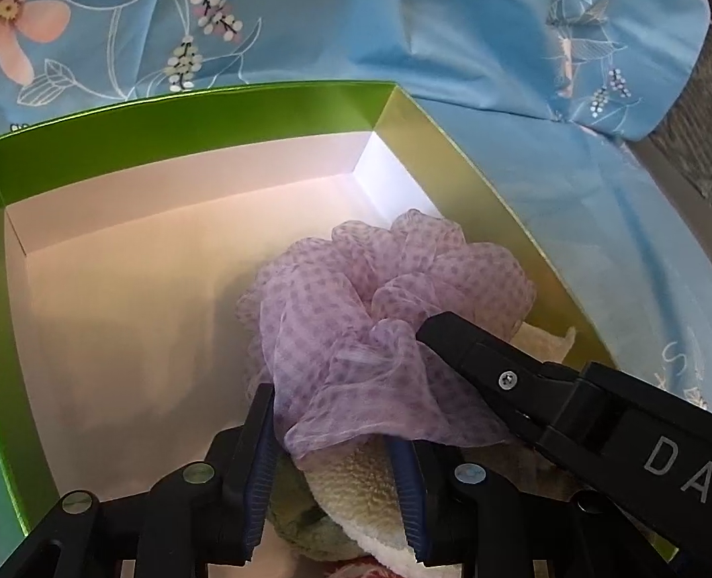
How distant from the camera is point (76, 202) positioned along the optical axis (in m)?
0.149

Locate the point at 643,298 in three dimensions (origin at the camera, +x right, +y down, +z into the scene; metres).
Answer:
(0.263, 0.009, 0.313)

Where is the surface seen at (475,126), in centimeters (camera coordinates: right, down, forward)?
(11.6, -15.5, 36.3)

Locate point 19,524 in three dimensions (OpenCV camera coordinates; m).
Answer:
(-0.071, 0.051, 0.055)

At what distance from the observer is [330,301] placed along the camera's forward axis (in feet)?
0.374

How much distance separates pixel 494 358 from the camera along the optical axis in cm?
9.5

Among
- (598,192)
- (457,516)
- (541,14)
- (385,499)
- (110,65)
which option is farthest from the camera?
(598,192)

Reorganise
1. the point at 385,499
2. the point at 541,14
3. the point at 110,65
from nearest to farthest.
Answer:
the point at 385,499, the point at 110,65, the point at 541,14

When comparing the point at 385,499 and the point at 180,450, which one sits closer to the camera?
the point at 385,499

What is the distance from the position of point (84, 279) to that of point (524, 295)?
184mm

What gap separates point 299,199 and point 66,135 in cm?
13.1

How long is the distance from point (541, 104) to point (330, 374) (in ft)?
1.582

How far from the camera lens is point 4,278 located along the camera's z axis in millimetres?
106

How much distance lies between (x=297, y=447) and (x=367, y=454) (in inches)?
0.74

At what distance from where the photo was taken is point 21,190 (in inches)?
4.86

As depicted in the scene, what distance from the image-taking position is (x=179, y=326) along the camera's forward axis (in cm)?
16.7

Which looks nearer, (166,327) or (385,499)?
(385,499)

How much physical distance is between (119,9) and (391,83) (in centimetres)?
16.3

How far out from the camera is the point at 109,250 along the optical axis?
0.169m

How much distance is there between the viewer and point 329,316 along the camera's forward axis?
0.362ft

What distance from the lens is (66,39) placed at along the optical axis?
6.31 inches

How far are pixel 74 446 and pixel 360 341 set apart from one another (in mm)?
120

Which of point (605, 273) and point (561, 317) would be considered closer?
point (561, 317)
